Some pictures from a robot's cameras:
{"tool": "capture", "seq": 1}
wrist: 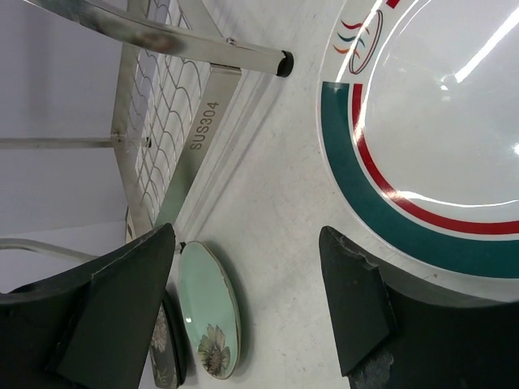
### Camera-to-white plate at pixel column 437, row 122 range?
18.6 cm

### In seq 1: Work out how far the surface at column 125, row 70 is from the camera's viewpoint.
52.1 cm

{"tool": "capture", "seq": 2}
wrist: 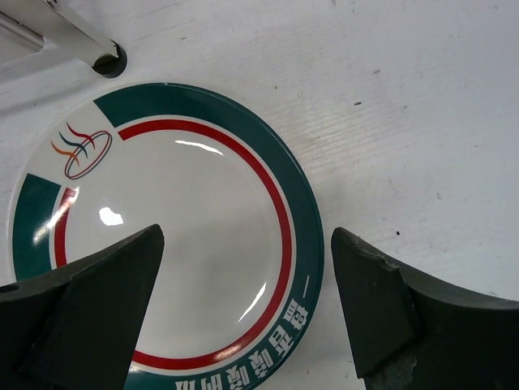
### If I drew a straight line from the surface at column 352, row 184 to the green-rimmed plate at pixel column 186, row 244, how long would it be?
11.1 cm

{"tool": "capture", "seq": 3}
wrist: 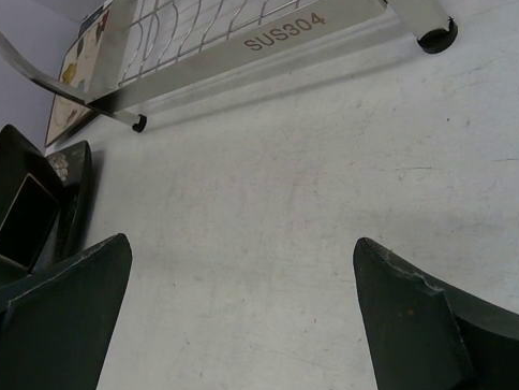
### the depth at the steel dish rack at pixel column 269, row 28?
27.4 cm

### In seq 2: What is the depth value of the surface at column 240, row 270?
20.1 cm

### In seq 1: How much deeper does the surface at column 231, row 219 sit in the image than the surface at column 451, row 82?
23.9 cm

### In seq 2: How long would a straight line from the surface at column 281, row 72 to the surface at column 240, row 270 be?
12.7 cm

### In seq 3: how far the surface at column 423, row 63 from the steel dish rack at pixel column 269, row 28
10.1 cm

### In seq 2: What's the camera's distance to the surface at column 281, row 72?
19.8 cm

